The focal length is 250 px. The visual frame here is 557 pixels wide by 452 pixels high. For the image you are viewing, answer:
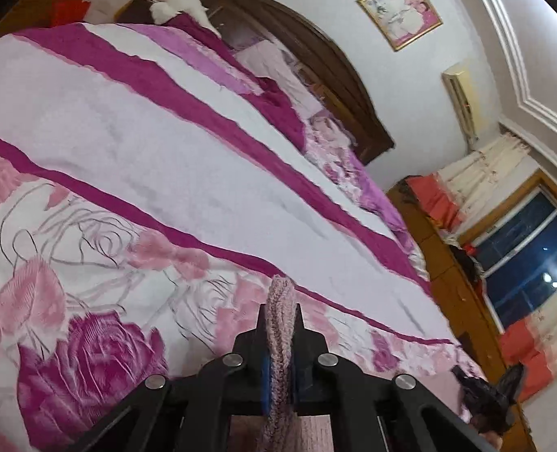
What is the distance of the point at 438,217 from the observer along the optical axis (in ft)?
6.998

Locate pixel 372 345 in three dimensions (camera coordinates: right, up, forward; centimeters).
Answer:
(13.3, -16.6, 30.6)

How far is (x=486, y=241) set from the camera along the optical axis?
75.11 inches

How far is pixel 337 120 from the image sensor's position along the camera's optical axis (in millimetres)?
1838

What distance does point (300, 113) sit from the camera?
1.501 metres

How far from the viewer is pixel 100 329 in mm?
91

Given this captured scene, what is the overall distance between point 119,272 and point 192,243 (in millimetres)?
70

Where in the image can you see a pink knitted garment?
(278, 324)

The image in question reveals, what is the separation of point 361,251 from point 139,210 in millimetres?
466

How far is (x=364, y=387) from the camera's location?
0.059m

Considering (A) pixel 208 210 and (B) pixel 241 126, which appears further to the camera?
(B) pixel 241 126

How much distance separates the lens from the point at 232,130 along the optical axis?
1.503 feet

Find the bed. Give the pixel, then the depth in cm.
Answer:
(158, 153), 21.7 cm

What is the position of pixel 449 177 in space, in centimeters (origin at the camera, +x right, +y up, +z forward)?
(181.5, 55.3, 218.9)

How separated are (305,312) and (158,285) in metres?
0.150

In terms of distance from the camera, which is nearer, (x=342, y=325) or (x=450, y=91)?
(x=342, y=325)

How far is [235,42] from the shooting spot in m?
1.319

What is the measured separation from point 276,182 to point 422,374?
481 mm

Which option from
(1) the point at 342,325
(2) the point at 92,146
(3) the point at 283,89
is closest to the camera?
(2) the point at 92,146
